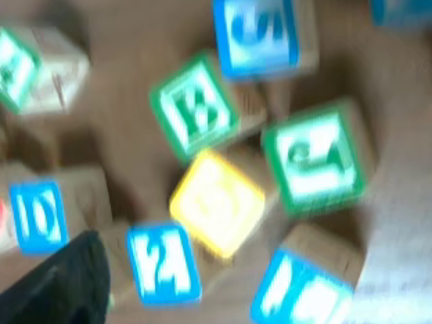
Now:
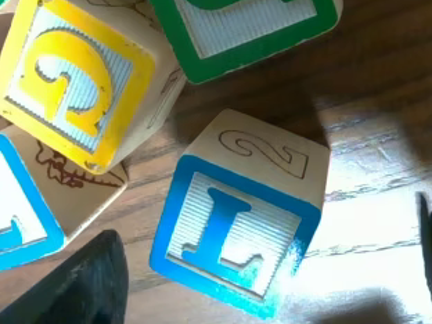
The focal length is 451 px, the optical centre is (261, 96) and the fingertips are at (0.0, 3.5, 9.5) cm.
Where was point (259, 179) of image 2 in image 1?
[319, 269]
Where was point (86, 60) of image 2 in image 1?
[229, 195]
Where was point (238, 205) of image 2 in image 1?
[305, 284]
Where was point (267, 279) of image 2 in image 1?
out of view
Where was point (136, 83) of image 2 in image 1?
[253, 209]
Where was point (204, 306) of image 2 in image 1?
out of view
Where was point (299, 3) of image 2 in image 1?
[349, 174]
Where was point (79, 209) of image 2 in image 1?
[209, 276]
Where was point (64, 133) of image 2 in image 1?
[210, 233]
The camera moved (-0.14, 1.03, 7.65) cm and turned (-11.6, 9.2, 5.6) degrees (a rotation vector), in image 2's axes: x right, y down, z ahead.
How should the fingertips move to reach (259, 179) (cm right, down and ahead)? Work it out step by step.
Match in image 1: (319, 269)
Lens distortion: small, but the parallax is too slight for a reliable depth
Depth by eye ≈ 8.7 cm
Right of the camera = (x - centre x) * depth / focal length = (259 - 261) * 8.7 / 451 = 0.0 cm
Down from the camera = (y - centre y) * depth / focal length = (179 - 96) * 8.7 / 451 = 1.6 cm
Offset = (right, down, depth) - fingertips = (0.0, 1.6, 8.7) - (0.0, 3.5, 9.5) = (0.0, -1.9, -0.8) cm
Is that point where the fingertips would close? no
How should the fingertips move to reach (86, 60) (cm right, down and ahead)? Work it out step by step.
Match in image 1: (229, 195)
Lens distortion: small
With the camera's turn undone = (229, 195) rotated by (11.6, -9.2, -5.6) degrees = (162, 109)
Parallax in x = 162 - 86 = 76 px
Pixels from centre = 162 - 261 = -99 px
Depth = (focal length * move right - pixels from centre * move ahead) / parallax = (451 * (-0.14) - (-99) * 7.65) / 76 = (-63.14 - (-757.35)) / 76 = 694.21 / 76 = 9.1 cm
Right of the camera = (x - centre x) * depth / focal length = (86 - 261) * 9.1 / 451 = -3.5 cm
Down from the camera = (y - centre y) * depth / focal length = (60 - 96) * 9.1 / 451 = -0.7 cm
Offset = (right, down, depth) - fingertips = (-3.5, -0.7, 9.1) - (0.0, 3.5, 9.5) = (-3.5, -4.2, -0.4) cm
Is that point where the fingertips would close? no
